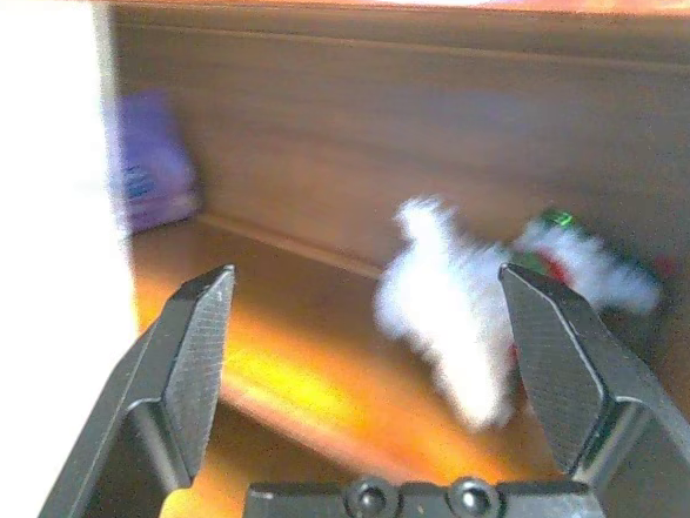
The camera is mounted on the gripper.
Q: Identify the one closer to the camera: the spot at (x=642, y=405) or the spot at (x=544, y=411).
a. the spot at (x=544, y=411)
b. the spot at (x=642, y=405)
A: b
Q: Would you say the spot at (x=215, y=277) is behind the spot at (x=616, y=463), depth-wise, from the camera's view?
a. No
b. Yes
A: b
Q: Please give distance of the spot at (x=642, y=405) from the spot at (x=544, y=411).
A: 24 millimeters
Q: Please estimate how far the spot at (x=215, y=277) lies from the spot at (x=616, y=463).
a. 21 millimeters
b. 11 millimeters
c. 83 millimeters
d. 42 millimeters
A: c
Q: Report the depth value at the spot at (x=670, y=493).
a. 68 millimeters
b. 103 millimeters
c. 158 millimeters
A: a
